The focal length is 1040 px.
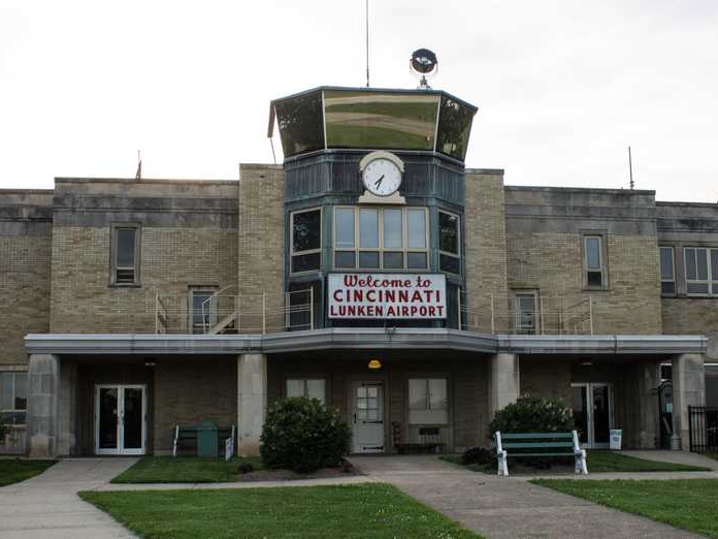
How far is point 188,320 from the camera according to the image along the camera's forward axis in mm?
30427

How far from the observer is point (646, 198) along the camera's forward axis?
32486mm

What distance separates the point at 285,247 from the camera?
29.2 metres

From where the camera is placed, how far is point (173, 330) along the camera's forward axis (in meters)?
30.4

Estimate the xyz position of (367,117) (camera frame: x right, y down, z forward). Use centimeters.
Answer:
(24, -417, 2855)

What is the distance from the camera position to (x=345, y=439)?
74.2 feet

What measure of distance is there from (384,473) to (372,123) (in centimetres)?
1040

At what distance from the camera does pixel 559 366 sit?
31439 millimetres

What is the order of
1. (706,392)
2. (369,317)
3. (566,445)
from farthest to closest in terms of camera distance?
(706,392) > (369,317) > (566,445)

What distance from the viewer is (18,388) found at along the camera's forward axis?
102 ft

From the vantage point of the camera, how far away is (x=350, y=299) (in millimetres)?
26804

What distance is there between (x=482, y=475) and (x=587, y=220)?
12.8m

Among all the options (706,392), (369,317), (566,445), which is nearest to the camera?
(566,445)

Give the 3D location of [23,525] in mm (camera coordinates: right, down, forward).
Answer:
(-4789, 3642, 14929)

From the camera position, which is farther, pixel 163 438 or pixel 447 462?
pixel 163 438

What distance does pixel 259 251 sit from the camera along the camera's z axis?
29173mm

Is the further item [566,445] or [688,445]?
[688,445]

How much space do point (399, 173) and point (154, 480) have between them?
438 inches

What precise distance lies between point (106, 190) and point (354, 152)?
7.61 meters

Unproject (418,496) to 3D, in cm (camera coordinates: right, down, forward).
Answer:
(100, 382, 1753)

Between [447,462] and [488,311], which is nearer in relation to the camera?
[447,462]

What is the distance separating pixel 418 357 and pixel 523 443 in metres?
7.54

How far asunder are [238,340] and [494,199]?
8.51 meters
